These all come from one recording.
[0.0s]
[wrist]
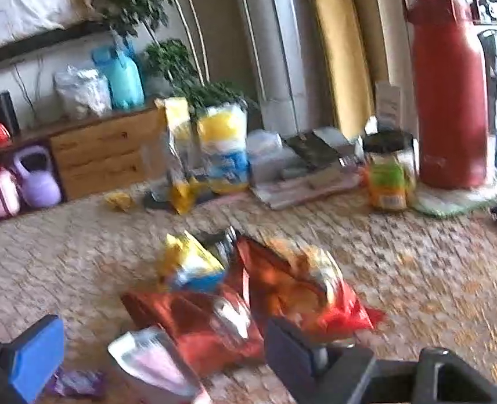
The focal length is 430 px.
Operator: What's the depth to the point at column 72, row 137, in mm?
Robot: Its depth is about 1550 mm.
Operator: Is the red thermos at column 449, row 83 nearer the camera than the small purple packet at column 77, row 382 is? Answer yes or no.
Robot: No
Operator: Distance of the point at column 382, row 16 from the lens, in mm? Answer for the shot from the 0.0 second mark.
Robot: Approximately 1423 mm.
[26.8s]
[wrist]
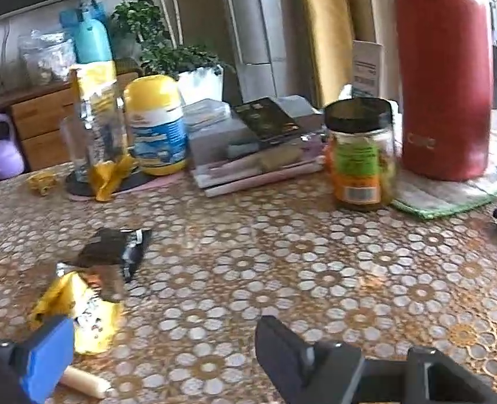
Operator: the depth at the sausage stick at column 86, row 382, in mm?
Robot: That's 212 mm.
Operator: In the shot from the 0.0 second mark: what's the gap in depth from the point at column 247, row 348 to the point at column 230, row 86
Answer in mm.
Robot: Roughly 1449 mm farther from the camera.
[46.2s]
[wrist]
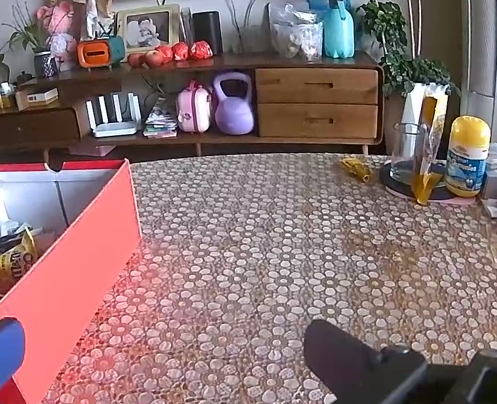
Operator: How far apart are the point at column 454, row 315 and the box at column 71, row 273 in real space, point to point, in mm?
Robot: That's roughly 355 mm.
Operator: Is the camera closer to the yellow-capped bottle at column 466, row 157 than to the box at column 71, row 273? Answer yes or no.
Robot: No
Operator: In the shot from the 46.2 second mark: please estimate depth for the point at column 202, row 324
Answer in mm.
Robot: It's about 382 mm away.
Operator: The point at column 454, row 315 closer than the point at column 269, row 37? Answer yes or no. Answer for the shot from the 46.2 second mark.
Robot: Yes
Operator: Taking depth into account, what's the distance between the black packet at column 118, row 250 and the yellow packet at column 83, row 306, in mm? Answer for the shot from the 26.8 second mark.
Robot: ~67 mm
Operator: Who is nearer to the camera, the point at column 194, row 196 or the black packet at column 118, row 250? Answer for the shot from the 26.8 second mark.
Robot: The black packet at column 118, row 250 is closer.
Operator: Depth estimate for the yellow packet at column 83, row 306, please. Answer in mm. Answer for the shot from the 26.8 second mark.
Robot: It's about 242 mm away.
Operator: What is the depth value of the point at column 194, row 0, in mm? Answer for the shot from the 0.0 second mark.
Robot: Depth: 1681 mm.
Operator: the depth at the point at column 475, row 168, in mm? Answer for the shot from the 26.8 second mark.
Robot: Roughly 380 mm from the viewpoint.
